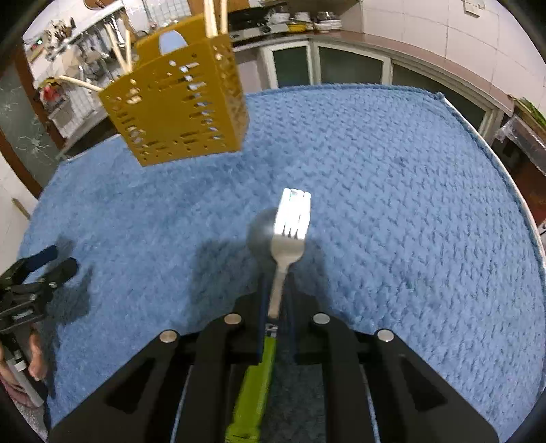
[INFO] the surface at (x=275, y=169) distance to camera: 20 cm.
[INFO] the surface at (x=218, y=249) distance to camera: 16 cm.
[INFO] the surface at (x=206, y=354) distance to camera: 5 cm.
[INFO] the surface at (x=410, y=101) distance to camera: 25 cm.
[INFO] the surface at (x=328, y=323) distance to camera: 7 cm.
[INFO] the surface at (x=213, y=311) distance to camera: 13 cm.
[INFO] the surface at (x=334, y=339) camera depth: 6 cm.
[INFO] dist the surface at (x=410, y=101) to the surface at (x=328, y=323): 37 cm.
